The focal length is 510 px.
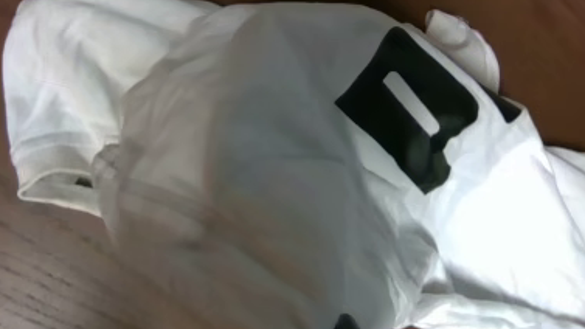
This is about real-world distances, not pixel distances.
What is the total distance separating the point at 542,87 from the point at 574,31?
0.049 metres

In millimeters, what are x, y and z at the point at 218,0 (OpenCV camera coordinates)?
(-39, -88, 271)

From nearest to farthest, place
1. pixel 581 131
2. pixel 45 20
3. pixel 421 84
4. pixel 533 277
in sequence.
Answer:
pixel 45 20
pixel 421 84
pixel 533 277
pixel 581 131

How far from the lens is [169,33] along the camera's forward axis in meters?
0.253

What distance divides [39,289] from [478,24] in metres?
0.290

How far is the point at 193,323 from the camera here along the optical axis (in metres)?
0.267

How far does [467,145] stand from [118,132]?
0.607ft

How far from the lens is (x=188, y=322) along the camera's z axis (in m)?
0.266

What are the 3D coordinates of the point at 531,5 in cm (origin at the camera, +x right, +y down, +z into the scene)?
(15.9, -10.6, 32.4)

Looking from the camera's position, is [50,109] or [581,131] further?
[581,131]

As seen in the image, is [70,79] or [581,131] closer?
[70,79]

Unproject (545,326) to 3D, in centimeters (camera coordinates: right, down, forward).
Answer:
(15.9, 10.2, 30.7)

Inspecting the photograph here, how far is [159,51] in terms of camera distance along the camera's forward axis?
0.819 feet

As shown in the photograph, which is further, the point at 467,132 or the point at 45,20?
the point at 467,132

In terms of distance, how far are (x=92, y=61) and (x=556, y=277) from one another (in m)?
0.298

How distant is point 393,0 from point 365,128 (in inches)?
3.68

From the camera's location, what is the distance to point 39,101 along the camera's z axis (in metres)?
0.243

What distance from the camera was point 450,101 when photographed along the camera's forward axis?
0.271 m

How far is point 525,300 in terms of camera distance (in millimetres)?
310

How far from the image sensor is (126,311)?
0.259 meters

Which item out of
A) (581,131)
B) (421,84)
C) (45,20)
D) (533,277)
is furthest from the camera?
(581,131)

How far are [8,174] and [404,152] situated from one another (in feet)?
0.636

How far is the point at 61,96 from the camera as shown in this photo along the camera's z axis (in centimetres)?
24.5
